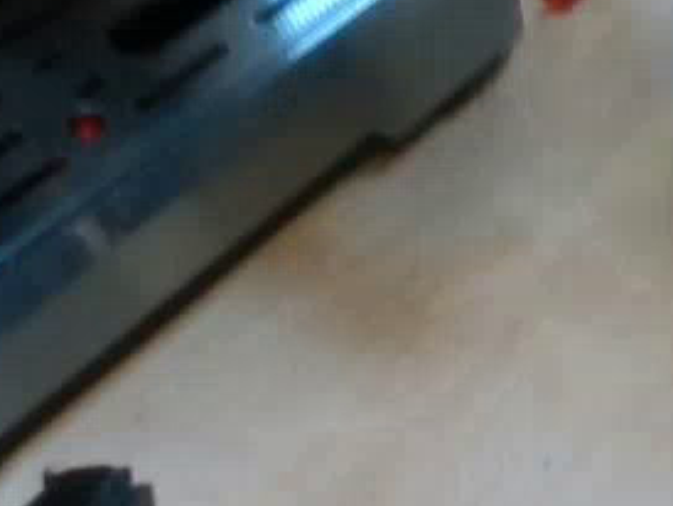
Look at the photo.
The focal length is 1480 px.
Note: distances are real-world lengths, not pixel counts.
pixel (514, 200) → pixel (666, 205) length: 0.049 m
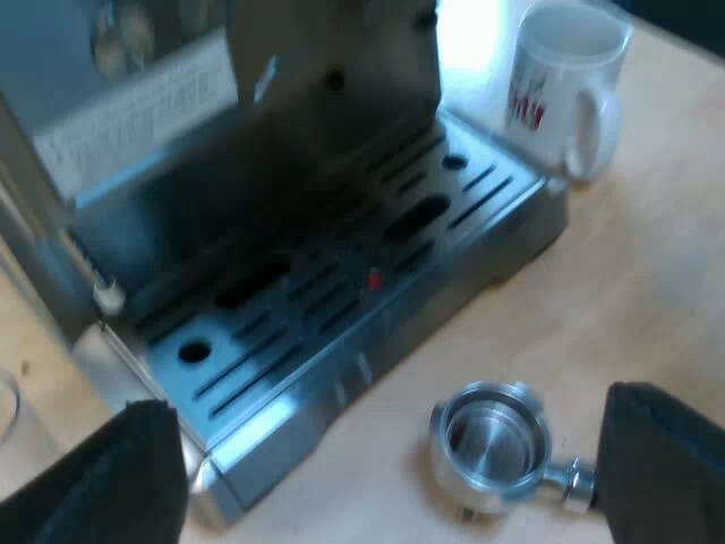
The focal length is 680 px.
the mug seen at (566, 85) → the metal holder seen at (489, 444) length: 0.273 m
